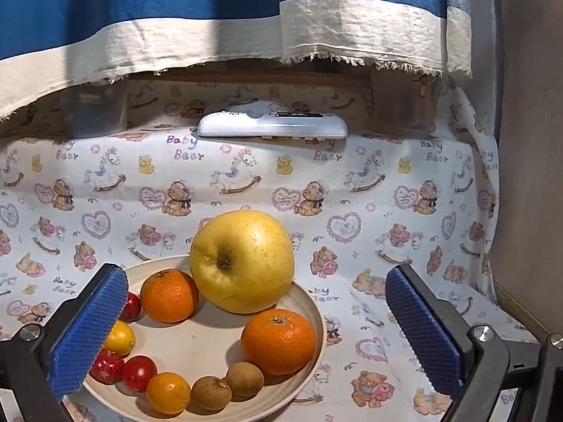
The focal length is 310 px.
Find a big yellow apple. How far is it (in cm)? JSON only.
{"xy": [241, 255], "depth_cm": 21.8}
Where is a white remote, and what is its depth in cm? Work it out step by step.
Pixel: (233, 123)
Endpoints: (201, 120), (345, 122)
Apparent span = sqrt((345 - 201)^2 + (122 - 120)^2) = 144 px
True span ≈ 13.5 cm
Depth = focal length * true span / apparent span = 310 * 13.5 / 144 = 29.1 cm
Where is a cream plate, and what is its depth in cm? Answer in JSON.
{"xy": [202, 345], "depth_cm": 21.1}
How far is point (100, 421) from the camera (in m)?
0.133
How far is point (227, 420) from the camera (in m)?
0.142
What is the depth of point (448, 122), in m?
0.357
